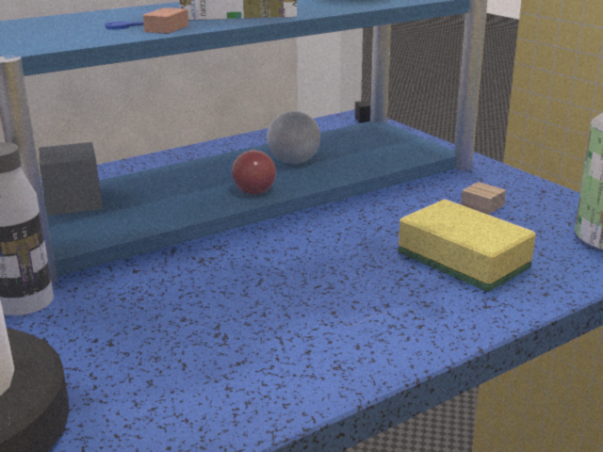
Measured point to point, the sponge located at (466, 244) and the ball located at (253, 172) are 8.7 inches apart.
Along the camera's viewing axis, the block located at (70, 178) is 28.1 inches out.
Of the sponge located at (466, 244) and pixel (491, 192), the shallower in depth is the sponge located at (466, 244).
